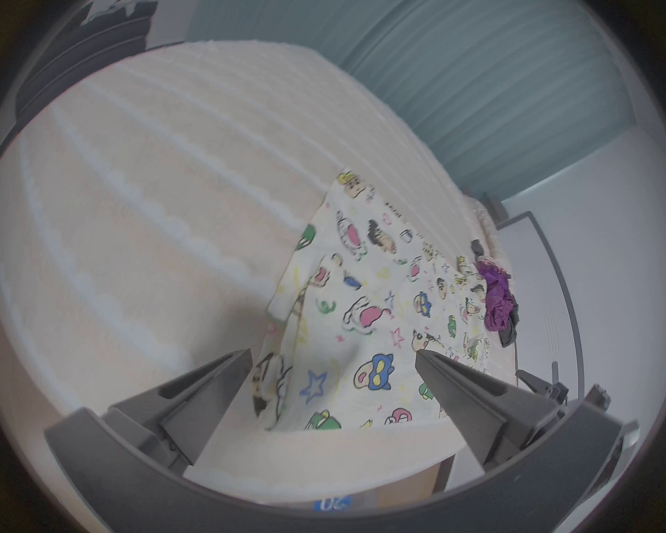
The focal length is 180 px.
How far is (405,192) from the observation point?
38.1cm

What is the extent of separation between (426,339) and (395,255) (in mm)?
130

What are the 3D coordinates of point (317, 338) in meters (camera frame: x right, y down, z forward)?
(-0.012, 0.058, 0.139)

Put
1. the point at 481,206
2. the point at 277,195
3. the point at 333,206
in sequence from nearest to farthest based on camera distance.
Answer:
the point at 277,195 → the point at 333,206 → the point at 481,206

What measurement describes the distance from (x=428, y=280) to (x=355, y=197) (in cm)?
19.2

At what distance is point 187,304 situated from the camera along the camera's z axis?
0.103m

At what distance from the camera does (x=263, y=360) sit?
117 millimetres

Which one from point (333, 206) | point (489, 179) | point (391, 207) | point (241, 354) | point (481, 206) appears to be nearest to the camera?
point (241, 354)

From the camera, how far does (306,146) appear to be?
0.770 feet

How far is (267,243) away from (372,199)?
18.9 cm

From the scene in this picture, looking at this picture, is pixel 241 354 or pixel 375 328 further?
pixel 375 328

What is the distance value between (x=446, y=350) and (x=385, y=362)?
17.0 cm

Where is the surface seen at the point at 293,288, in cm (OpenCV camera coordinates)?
(-3.2, 1.8, 14.6)

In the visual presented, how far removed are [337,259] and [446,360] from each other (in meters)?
0.138

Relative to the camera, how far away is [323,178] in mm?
229

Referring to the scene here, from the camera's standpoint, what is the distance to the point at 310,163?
0.225m

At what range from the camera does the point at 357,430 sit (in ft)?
0.430

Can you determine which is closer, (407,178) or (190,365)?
(190,365)

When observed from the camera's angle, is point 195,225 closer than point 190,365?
No

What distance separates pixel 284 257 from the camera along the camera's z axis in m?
0.159

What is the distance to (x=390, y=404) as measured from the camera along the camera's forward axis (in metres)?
0.158

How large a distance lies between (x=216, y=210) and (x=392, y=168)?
40.2cm

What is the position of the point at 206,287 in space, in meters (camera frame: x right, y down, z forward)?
(-0.091, 0.015, 0.115)
